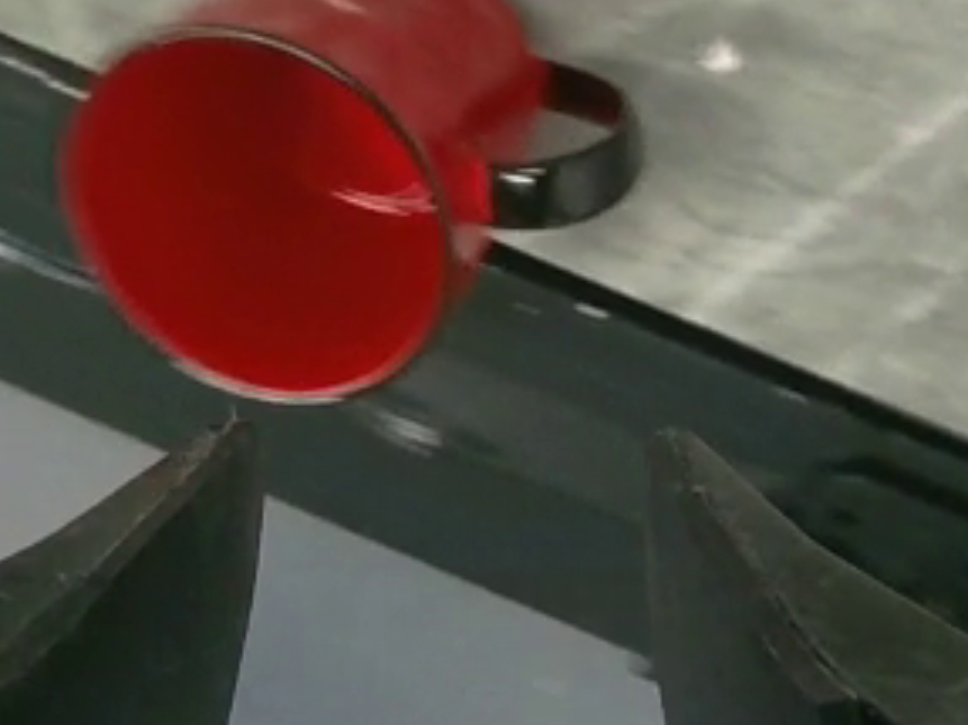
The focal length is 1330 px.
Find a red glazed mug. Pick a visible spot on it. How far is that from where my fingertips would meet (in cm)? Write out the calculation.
Where the fingertips would meet: at (443, 461), depth: about 14.9 cm
Red glazed mug: at (298, 166), depth: about 34.5 cm
Ahead = object depth - fingertip depth = 34.5 - 14.9 = 19.6 cm
Right of the fingertips: about -4.5 cm
Down from the fingertips: about -5.2 cm
Straight-line distance = sqrt(ahead^2 + right^2 + down^2) = sqrt(19.6^2 + (-4.5)^2 + (-5.2)^2) = 20.8 cm
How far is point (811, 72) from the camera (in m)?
0.313
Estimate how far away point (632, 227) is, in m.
0.348
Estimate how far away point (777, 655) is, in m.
0.084
